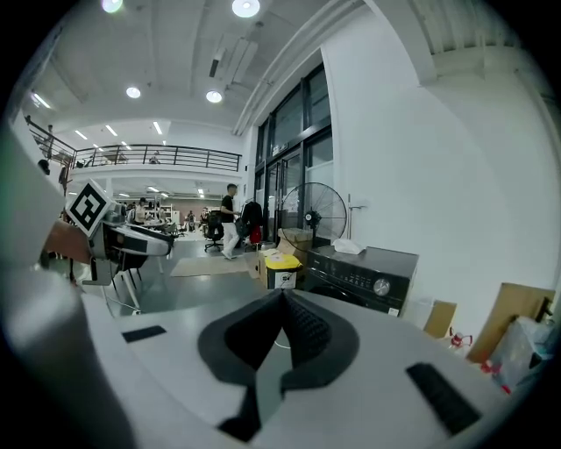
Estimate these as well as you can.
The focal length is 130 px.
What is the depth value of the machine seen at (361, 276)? 52.5 cm
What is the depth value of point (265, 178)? 380.8 cm
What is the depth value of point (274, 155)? 326.2 cm
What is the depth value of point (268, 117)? 390.6 cm
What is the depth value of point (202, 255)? 304.1 cm
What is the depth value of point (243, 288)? 178.9 cm
